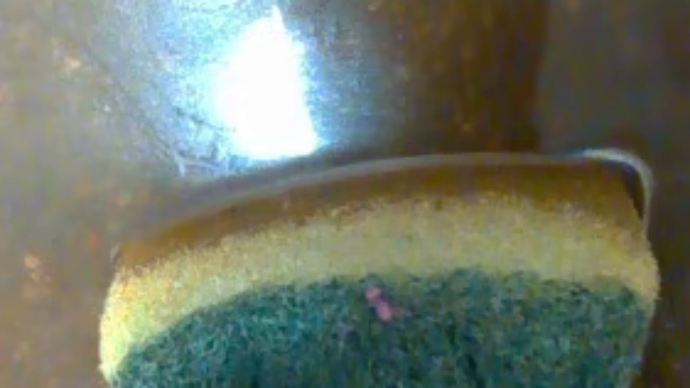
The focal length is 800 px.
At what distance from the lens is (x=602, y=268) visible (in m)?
0.08

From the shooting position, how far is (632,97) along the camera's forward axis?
0.291 ft

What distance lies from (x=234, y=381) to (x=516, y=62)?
0.149 ft

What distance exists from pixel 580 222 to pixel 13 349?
73mm

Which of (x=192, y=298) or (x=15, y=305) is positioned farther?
(x=15, y=305)

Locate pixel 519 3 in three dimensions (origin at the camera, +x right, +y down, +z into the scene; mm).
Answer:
(19, -21, 87)

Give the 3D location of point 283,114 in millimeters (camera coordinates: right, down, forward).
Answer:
(-7, -9, 92)

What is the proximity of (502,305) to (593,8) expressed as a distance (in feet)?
0.11

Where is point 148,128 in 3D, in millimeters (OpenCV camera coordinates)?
(-23, -8, 93)

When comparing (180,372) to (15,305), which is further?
(15,305)

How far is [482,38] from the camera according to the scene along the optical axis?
88 mm

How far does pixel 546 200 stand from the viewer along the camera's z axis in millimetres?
79

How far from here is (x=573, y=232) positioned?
0.251 feet

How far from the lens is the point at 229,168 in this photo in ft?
0.31

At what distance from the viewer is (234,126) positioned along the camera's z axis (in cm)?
9.3

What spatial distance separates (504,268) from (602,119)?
0.03m

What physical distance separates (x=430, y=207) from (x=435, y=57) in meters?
0.02

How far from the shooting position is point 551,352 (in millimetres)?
76

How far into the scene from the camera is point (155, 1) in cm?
8.9
